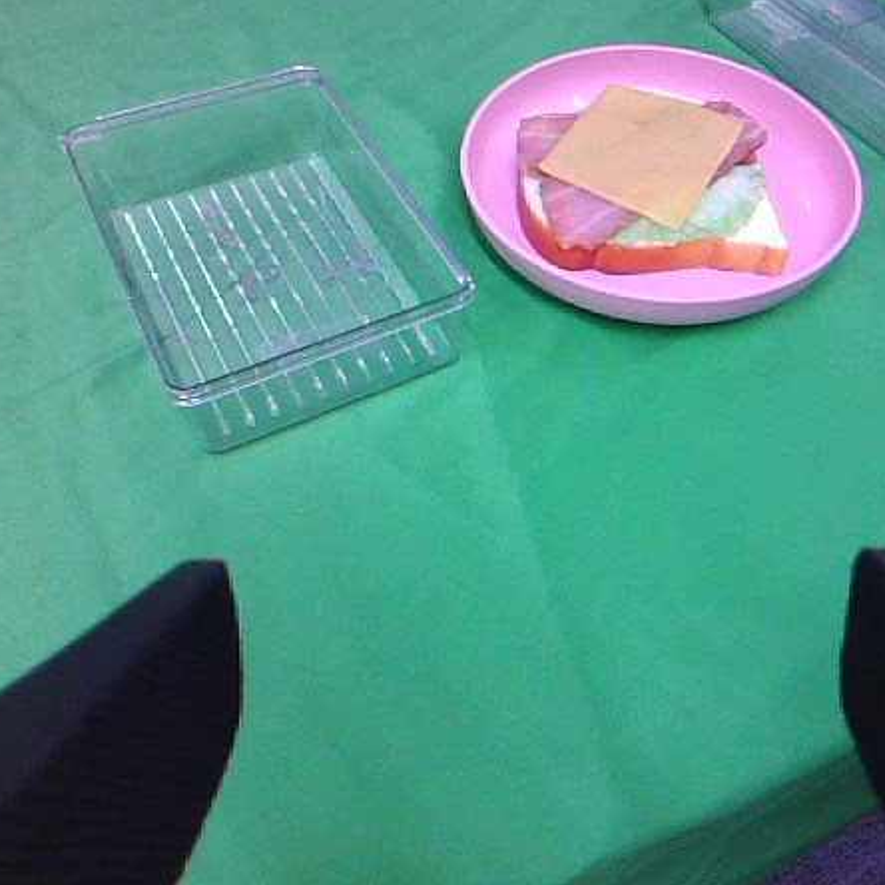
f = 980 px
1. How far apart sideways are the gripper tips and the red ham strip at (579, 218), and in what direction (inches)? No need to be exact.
right 1
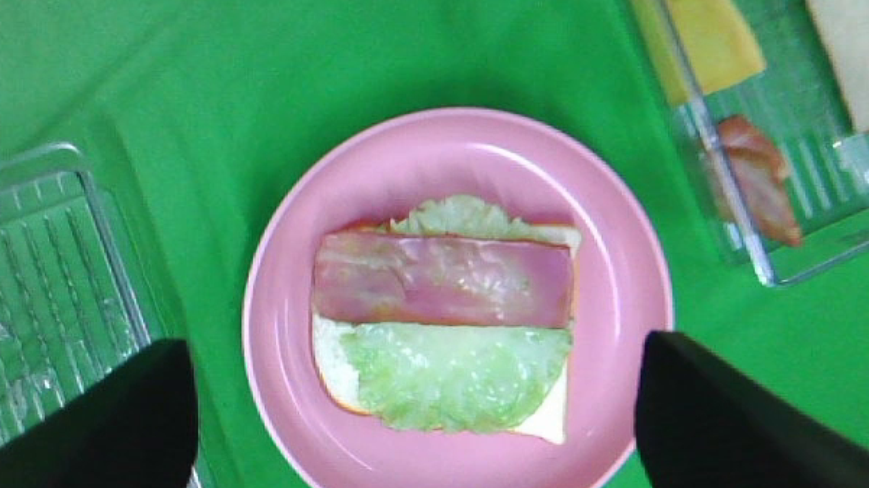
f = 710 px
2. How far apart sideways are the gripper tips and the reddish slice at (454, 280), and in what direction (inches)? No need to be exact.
right 1
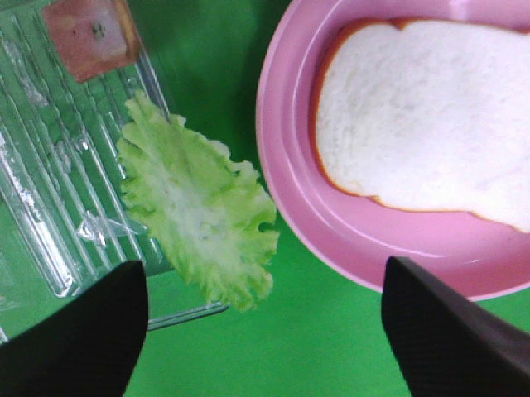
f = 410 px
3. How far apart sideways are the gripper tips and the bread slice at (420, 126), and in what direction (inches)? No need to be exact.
right 3
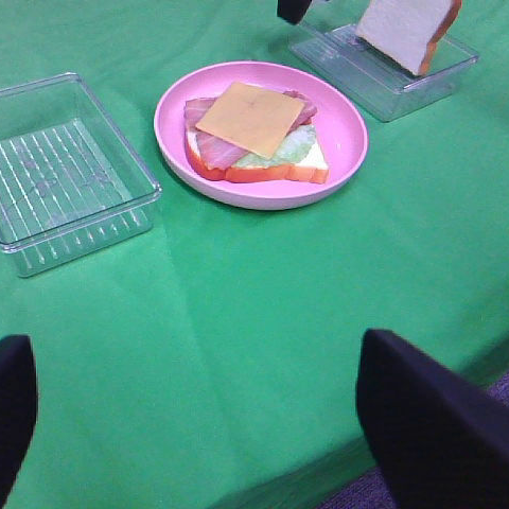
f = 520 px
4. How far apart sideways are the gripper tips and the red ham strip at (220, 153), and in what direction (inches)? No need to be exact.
right 1
